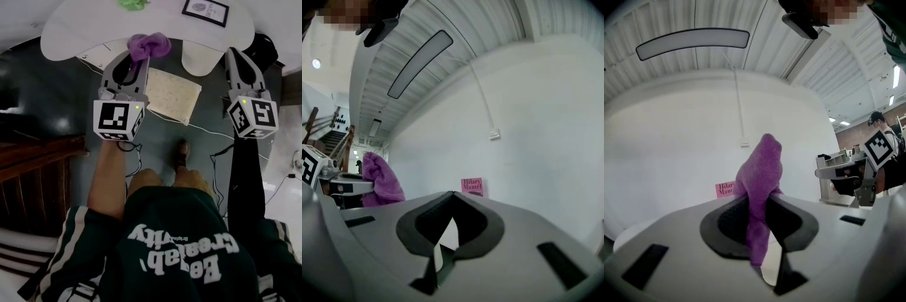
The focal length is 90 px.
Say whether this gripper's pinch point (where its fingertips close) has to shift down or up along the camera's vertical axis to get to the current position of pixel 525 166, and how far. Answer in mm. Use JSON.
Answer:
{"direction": "down", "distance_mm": 62}

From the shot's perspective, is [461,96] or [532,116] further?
[461,96]

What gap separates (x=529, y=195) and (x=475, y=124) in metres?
0.741

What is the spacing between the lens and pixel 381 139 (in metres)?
3.012

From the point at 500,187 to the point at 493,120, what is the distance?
0.564m

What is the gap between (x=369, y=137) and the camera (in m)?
2.650

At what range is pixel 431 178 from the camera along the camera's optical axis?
1.100 metres

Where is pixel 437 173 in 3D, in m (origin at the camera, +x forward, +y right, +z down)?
(1.046, -0.187, 0.266)

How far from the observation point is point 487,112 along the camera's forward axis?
767 millimetres

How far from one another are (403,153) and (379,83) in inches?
56.87

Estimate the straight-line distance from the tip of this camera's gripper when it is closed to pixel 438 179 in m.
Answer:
0.970

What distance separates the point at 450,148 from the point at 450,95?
73.9cm

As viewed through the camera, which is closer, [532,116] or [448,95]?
[532,116]

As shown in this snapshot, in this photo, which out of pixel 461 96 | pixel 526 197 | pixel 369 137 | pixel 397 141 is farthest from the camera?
pixel 369 137

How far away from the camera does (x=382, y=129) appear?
8.564 feet

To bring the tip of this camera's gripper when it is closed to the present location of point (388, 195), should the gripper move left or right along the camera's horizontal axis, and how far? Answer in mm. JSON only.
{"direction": "left", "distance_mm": 143}

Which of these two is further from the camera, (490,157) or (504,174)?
(490,157)

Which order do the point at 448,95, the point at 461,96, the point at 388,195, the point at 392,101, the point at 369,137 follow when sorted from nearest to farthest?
the point at 388,195, the point at 461,96, the point at 448,95, the point at 392,101, the point at 369,137

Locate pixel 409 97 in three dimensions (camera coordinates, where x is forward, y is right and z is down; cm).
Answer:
(159.2, -92.0, -111.9)

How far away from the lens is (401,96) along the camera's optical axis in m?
1.519

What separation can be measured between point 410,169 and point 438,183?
0.741 meters

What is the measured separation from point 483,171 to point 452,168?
0.339 m

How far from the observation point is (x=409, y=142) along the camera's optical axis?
5.337ft

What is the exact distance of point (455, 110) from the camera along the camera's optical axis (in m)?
1.008

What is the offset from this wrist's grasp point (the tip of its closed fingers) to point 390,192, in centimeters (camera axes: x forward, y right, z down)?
(7.1, -14.2, 4.9)

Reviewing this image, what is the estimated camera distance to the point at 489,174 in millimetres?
690

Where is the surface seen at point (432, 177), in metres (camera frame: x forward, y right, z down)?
(1.095, -0.265, 0.334)
